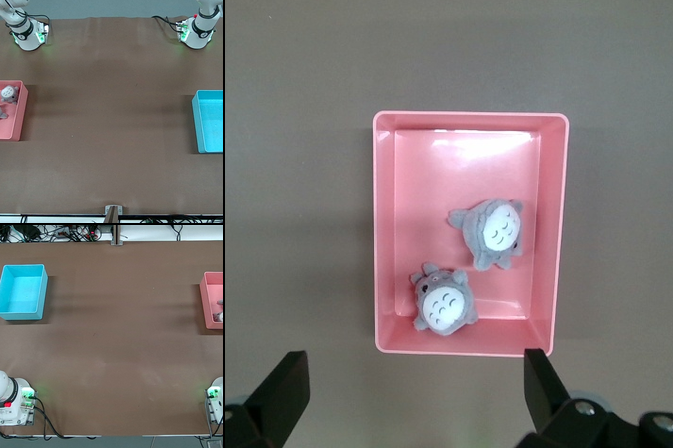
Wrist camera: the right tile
How far ahead along the tool axis is the pink bin at [382, 231] from the TCP?
[1] 9.9 centimetres
[2] 34.7 centimetres
[3] 18.6 centimetres
[4] 5.3 centimetres
=> 2
To get the tool pointing straight at the pink bin at [382, 231], which way do I go and by how much?
[1] right: 6.5 centimetres, then up: 0.8 centimetres
[2] left: 6.5 centimetres, then up: 0.8 centimetres
=> 2
